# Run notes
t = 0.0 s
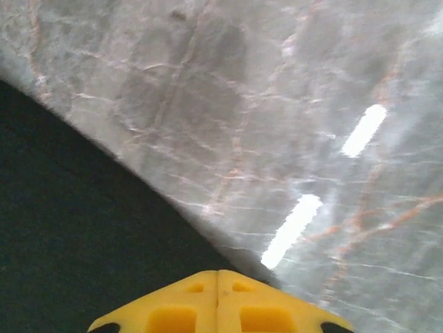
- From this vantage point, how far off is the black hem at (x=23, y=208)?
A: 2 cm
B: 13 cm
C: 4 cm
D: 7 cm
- B
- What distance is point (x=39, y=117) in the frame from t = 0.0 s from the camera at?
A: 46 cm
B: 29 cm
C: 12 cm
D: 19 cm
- C
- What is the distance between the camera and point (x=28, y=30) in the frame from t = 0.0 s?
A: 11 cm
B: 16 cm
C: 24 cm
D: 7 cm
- A
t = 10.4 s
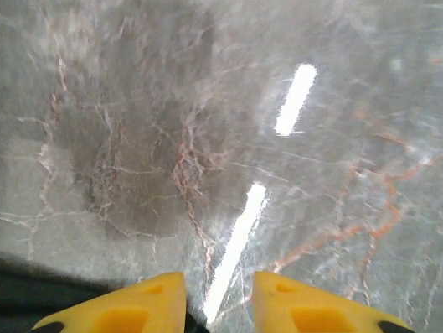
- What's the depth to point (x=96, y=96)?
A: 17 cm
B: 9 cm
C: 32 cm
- B
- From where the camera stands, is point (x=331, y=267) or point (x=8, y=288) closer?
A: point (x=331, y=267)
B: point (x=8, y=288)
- B
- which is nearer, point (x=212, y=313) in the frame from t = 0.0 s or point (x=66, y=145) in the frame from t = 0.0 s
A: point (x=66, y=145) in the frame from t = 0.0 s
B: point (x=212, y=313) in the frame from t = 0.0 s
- B
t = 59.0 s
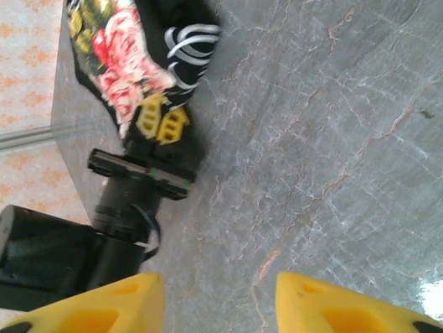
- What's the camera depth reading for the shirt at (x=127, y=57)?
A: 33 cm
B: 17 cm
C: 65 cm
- A
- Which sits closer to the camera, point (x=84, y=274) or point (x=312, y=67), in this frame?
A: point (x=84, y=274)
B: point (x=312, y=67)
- B
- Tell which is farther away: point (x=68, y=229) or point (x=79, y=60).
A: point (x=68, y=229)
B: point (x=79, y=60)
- B
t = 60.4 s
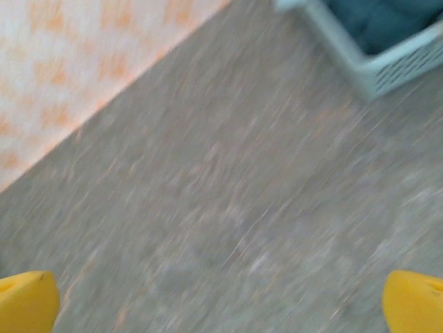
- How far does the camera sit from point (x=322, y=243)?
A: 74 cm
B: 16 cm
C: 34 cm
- C
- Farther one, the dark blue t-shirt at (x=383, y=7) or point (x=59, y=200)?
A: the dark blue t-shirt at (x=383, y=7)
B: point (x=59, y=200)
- B
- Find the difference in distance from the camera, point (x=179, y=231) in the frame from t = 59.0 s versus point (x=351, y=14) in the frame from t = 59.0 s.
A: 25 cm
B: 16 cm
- A
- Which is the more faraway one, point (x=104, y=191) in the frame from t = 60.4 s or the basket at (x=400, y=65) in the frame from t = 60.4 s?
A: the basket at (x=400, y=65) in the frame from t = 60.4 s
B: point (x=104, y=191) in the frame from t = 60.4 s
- B
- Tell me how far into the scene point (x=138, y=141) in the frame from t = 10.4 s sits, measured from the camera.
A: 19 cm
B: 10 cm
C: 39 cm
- B
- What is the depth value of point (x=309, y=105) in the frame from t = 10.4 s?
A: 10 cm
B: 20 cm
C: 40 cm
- A
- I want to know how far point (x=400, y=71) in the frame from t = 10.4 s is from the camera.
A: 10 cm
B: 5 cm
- A
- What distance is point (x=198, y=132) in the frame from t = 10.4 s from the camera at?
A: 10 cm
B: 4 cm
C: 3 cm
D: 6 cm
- A
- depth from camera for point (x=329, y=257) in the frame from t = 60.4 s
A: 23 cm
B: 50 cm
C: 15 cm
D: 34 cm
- D
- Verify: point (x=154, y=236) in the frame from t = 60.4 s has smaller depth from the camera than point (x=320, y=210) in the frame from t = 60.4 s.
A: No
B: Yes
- A
